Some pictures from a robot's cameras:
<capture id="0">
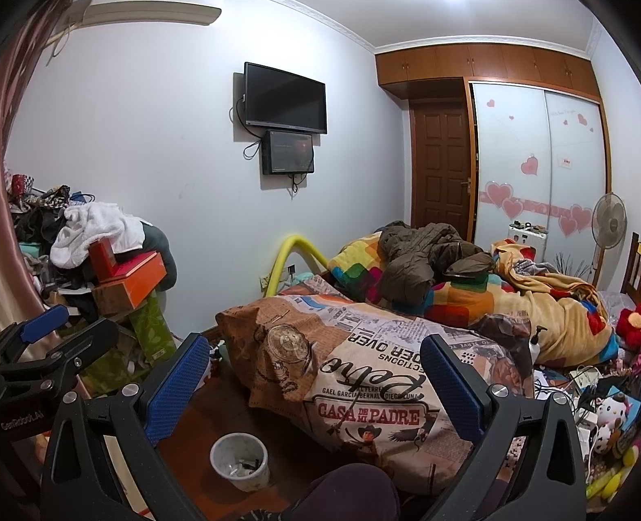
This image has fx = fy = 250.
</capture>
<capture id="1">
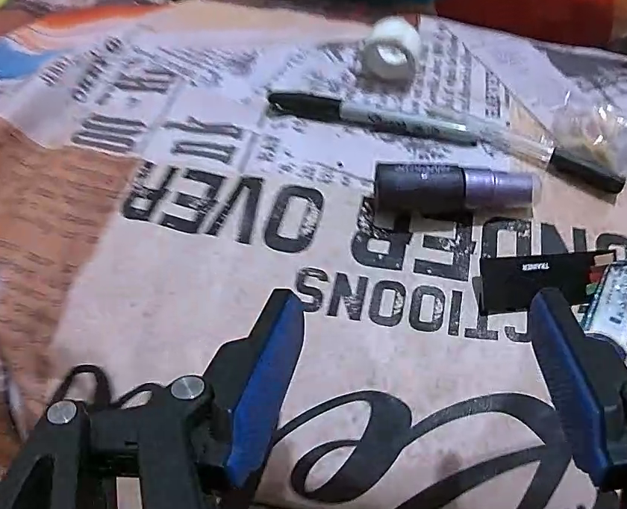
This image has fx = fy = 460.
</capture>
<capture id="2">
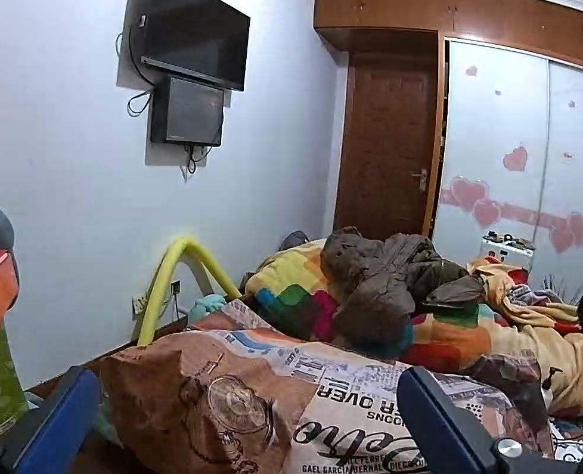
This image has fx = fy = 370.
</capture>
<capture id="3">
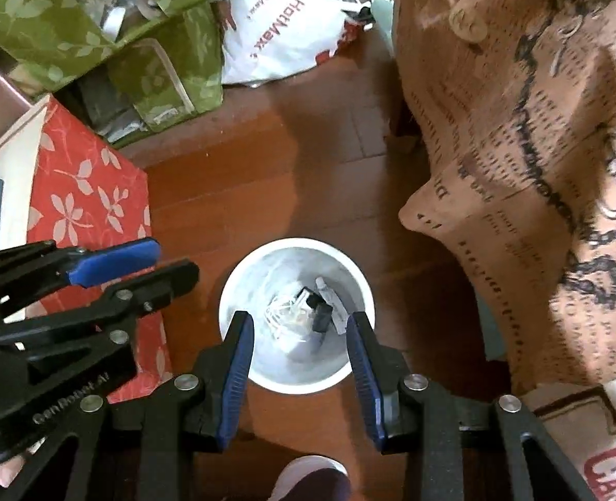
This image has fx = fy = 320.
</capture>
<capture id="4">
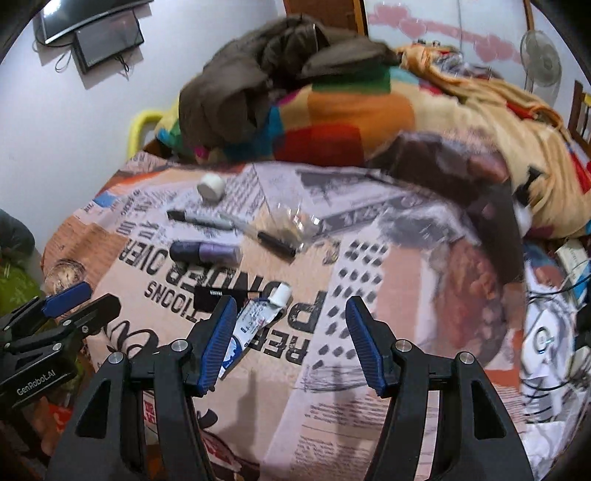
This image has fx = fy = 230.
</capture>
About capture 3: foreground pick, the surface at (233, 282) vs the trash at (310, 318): The surface at (233, 282)
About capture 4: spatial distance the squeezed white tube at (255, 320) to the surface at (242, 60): 1.4 feet
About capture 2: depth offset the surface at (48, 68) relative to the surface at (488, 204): -4.6 feet
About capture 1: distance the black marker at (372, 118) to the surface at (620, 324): 0.6 feet
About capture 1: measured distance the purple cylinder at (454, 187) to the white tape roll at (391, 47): 0.4 feet
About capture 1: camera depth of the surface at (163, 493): 0.2 feet
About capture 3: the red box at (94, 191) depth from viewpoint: 1.4 feet
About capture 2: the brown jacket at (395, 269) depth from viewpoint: 3.3 feet
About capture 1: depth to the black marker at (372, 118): 0.9 feet
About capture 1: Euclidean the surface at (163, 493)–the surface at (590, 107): 1.1 feet
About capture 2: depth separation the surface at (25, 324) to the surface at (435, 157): 4.7 feet
